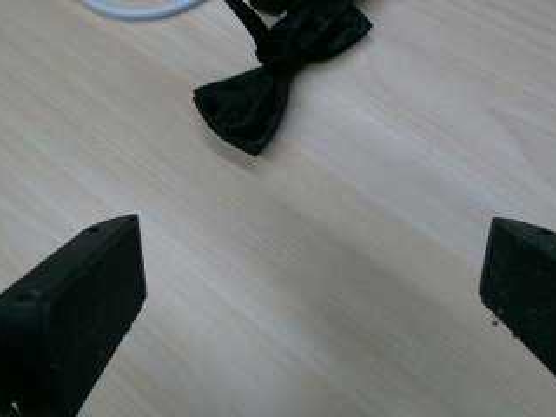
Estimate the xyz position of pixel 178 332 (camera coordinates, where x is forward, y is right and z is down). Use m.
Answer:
(0.184, -0.049, 0.061)

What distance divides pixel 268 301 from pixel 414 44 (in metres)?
0.149

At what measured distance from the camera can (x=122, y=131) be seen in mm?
210

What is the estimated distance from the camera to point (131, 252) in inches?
3.41

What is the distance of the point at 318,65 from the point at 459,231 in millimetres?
109

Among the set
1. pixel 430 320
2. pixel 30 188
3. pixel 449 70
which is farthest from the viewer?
pixel 30 188

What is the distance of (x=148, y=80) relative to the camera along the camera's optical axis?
213 mm

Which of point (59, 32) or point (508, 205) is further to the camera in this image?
point (59, 32)

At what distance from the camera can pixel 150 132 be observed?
20.7cm

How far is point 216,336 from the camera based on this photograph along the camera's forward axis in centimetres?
18.1

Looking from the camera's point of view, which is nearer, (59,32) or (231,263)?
(231,263)

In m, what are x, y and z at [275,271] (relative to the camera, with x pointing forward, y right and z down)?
(0.182, -0.001, 0.030)

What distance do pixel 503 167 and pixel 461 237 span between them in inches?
1.52

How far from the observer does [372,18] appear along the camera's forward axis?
0.199 meters

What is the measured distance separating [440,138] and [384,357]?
10.6 centimetres

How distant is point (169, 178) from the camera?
0.200 metres

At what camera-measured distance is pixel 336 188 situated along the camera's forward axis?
18.5 centimetres
